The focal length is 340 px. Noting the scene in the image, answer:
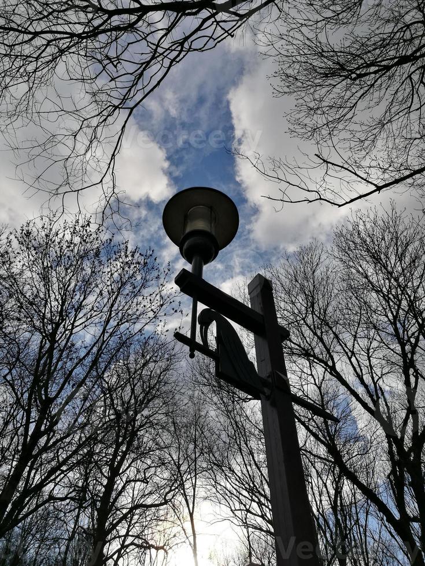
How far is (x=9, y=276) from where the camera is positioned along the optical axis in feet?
21.8

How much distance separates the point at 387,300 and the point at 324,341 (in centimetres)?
160

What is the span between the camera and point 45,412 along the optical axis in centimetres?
562

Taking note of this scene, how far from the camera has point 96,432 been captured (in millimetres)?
6441

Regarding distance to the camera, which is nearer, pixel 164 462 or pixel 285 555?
pixel 285 555

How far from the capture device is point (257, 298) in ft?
8.04

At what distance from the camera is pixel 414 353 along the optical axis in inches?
260

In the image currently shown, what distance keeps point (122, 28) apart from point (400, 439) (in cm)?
686

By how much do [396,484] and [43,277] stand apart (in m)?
7.48

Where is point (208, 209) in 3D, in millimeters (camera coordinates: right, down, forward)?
(-32, -583, 2744)

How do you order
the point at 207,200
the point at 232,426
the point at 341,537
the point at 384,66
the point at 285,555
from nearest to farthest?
the point at 285,555 → the point at 207,200 → the point at 384,66 → the point at 341,537 → the point at 232,426

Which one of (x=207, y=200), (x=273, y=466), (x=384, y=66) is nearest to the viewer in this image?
(x=273, y=466)

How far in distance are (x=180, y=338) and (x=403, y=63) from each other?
11.7 ft

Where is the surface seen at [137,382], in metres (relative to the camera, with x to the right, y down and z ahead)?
(-1.99, 2.64, 9.17)

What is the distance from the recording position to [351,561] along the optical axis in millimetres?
7504

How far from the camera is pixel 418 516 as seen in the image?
18.3 ft

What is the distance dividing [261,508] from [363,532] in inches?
90.0

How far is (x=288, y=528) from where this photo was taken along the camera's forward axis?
1.47 meters

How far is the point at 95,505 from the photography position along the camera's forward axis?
8.12 metres

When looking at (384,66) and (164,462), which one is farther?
(164,462)

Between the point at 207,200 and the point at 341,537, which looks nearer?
the point at 207,200

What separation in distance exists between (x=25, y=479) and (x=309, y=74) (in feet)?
23.7

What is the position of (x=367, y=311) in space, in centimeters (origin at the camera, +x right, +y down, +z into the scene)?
(338, 62, 751)
